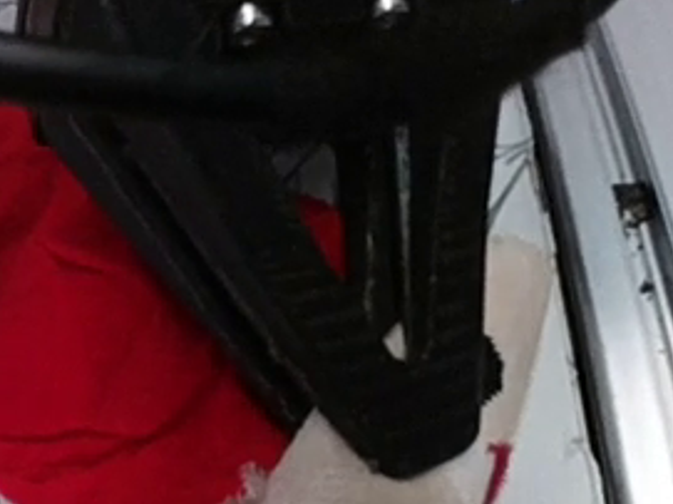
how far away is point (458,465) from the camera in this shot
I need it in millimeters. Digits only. 114
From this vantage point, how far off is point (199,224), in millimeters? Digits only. 108
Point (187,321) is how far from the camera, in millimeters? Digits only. 152
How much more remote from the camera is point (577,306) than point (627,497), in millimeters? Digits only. 22
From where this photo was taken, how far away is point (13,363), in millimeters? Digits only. 155
